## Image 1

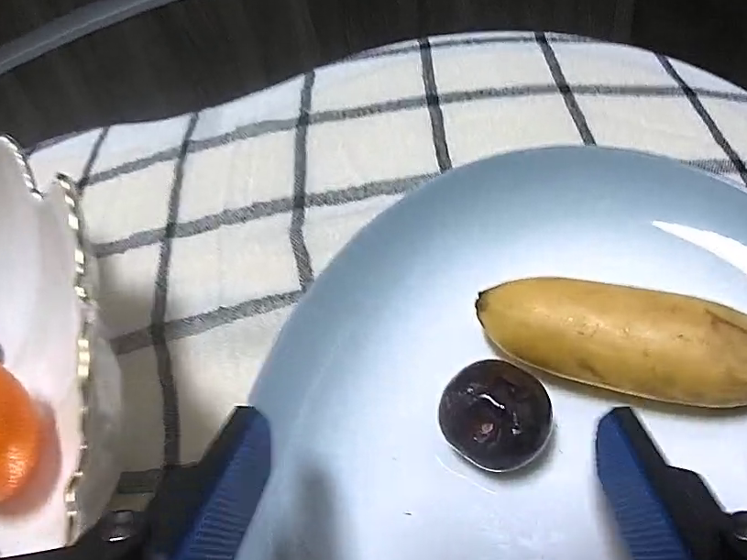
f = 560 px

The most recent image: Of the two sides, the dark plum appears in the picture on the right.
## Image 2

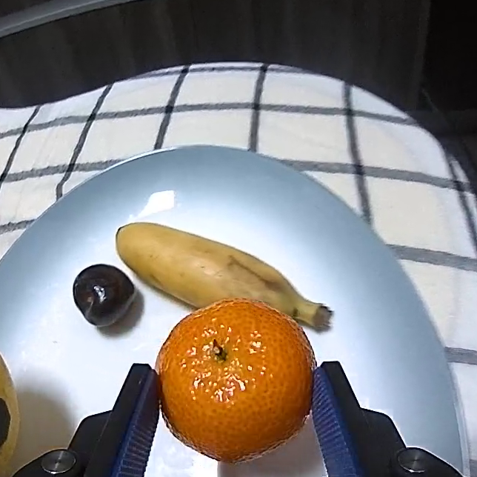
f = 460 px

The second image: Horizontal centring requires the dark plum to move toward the right.
